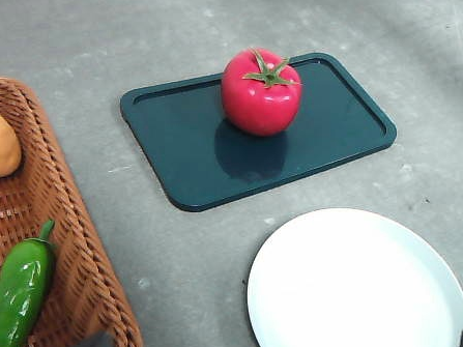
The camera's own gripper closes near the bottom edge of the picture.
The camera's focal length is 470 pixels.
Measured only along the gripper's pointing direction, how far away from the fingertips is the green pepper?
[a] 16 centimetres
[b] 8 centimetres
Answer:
[a]
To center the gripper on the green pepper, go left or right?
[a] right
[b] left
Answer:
[b]
